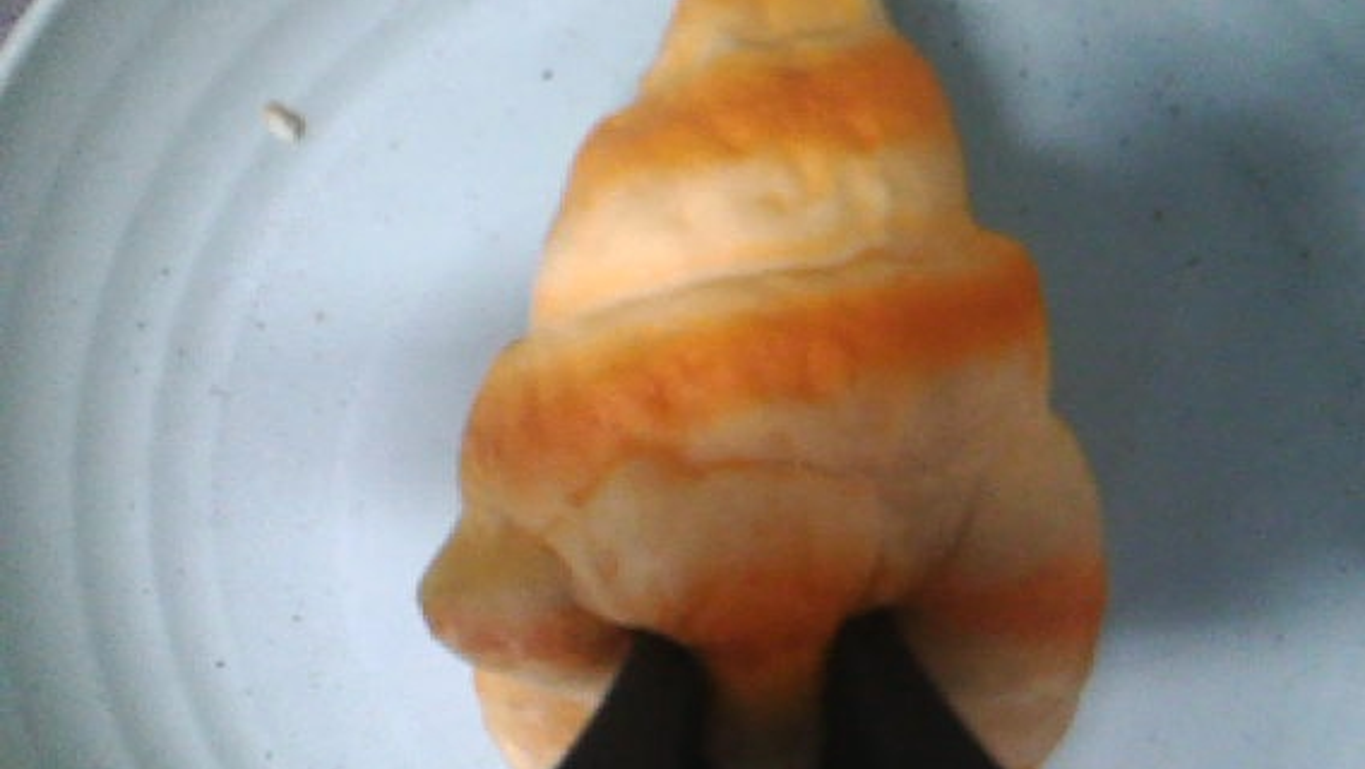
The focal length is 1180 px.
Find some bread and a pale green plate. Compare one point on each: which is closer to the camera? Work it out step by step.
Bread: pixel (770, 378), depth ≈ 11.0 cm
Pale green plate: pixel (193, 428), depth ≈ 15.2 cm
Comparison: 11.0 < 15.2
Closer to the camera: bread
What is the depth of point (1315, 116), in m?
0.133
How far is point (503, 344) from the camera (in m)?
0.149
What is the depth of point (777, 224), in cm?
11.3
